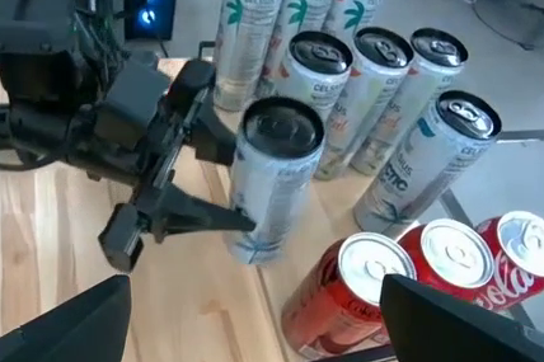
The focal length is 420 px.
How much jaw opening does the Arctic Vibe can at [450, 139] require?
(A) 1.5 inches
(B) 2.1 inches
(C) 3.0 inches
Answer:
(B)
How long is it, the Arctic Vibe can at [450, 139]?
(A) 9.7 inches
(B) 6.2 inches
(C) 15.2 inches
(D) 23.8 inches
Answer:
(B)
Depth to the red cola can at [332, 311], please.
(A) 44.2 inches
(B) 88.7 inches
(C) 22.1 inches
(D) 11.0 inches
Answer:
(D)
